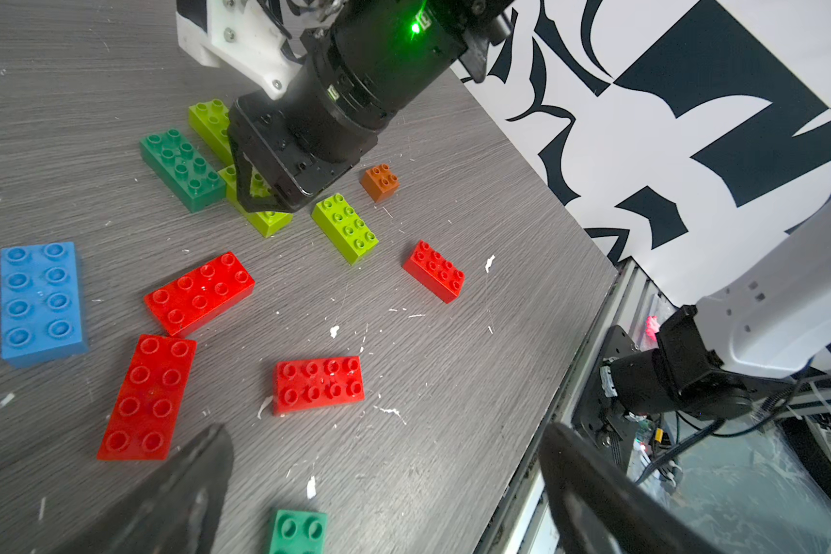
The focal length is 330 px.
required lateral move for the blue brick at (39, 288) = left
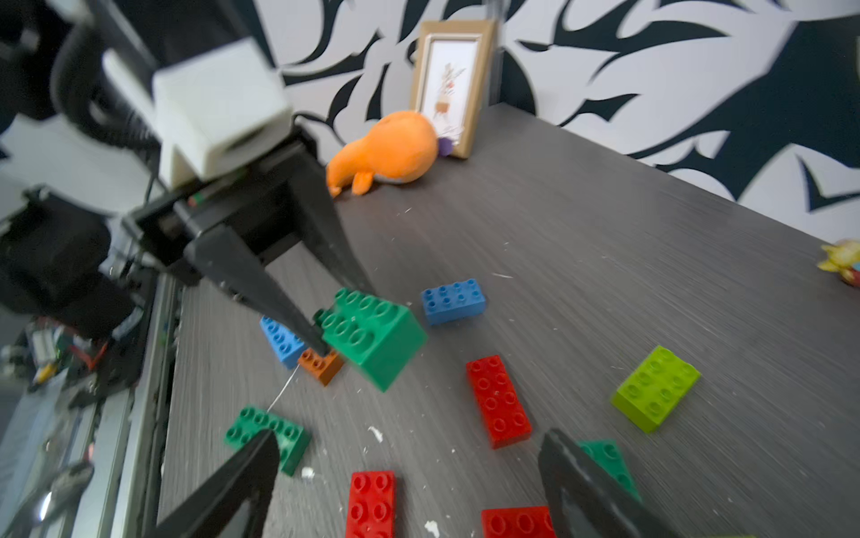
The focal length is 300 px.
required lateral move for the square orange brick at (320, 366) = left
